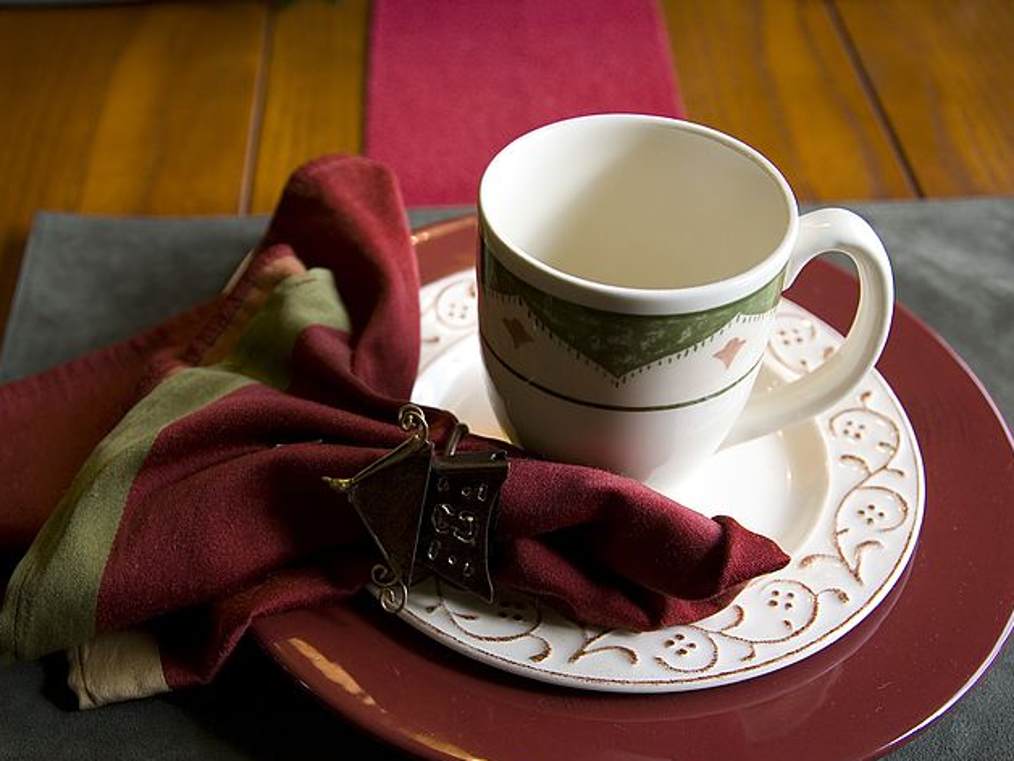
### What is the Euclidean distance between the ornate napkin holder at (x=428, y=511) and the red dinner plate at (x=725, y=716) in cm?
10.7 centimeters

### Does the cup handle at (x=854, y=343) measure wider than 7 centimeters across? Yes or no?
no

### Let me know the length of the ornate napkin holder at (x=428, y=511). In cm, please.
6.0 centimeters

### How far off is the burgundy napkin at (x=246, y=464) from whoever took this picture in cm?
58.7 centimeters

